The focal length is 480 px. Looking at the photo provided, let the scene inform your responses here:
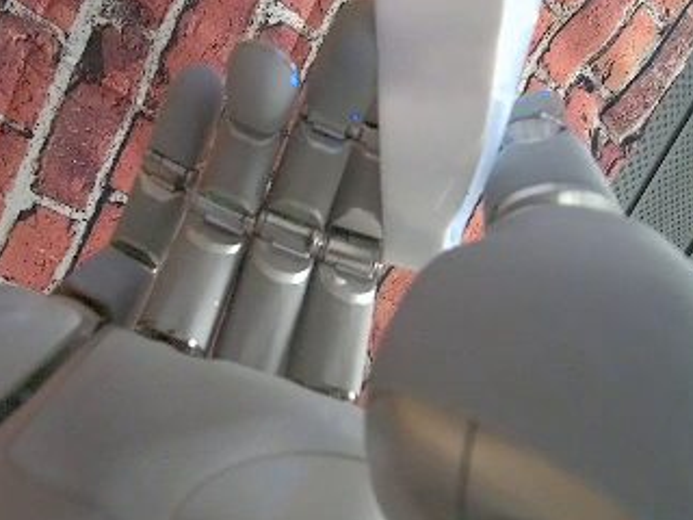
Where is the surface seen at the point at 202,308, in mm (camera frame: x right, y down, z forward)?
(-32, 10, 102)

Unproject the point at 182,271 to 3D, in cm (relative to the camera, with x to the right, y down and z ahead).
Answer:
(-3.7, 0.2, 10.2)

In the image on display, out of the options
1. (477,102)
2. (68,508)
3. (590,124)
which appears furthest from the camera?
(590,124)

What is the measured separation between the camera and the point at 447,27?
78 millimetres

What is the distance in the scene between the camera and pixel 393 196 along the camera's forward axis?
0.345 ft

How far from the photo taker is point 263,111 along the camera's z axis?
0.106m

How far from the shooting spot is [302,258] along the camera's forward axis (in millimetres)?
109

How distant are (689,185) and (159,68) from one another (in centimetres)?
146.5

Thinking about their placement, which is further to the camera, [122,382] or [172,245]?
[172,245]

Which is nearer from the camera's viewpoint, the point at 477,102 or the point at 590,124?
the point at 477,102

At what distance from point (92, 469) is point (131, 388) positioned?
13 millimetres

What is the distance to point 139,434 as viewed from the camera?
0.198ft

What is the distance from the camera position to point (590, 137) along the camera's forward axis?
71.9 cm

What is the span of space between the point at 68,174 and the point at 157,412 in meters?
0.493

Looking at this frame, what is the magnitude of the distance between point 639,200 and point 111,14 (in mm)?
1526

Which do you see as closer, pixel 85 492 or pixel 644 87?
pixel 85 492

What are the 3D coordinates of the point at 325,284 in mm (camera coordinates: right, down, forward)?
(-6, 5, 112)

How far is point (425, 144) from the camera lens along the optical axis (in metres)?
0.094

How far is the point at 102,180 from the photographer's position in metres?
0.485

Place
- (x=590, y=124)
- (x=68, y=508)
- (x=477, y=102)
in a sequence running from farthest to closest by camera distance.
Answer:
(x=590, y=124) > (x=477, y=102) > (x=68, y=508)

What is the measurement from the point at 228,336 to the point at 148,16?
445 millimetres

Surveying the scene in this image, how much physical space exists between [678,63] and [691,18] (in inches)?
2.07

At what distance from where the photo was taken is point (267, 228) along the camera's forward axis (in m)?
0.108
